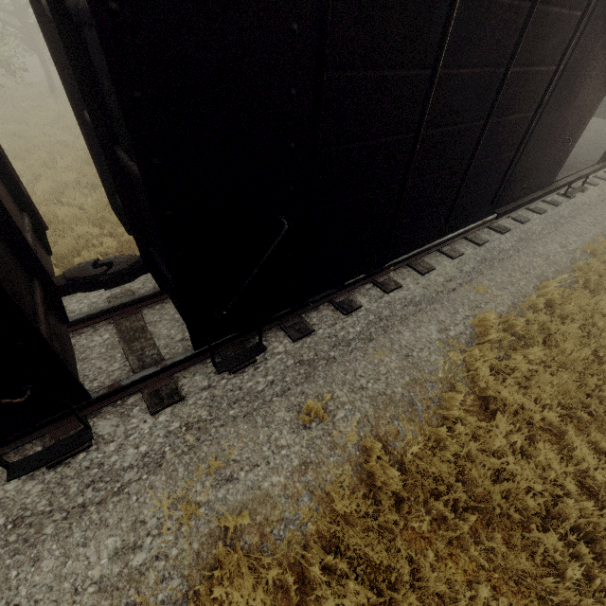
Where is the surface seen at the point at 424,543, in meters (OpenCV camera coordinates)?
(1.37, 2.71, 3.41)

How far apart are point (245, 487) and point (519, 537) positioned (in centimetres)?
308

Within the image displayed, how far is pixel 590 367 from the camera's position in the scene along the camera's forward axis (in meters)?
4.82

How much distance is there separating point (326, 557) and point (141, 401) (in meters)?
2.71

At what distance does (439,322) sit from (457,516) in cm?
282

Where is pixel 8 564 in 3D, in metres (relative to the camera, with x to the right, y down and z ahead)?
(-2.64, 2.35, 2.72)

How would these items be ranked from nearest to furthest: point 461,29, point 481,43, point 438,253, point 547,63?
point 461,29 < point 481,43 < point 547,63 < point 438,253

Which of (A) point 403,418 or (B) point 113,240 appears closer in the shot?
(A) point 403,418

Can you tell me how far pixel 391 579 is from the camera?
297 cm

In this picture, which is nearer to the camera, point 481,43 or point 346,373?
point 481,43

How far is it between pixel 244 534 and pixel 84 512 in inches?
63.5

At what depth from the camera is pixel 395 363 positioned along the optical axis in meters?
4.59

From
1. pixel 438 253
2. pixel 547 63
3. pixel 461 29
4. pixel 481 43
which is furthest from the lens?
pixel 438 253

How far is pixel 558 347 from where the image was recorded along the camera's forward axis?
5.02 m

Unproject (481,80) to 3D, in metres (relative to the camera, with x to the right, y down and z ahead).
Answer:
(1.89, -2.36, 3.21)

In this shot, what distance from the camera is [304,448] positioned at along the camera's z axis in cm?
361

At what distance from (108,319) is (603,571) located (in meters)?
6.80

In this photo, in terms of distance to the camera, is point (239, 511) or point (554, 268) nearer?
point (239, 511)

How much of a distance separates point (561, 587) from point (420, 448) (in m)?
1.69

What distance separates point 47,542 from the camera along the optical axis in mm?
2854

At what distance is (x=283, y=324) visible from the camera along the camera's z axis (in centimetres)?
479

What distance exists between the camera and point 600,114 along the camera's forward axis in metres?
12.7

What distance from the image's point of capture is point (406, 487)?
137 inches
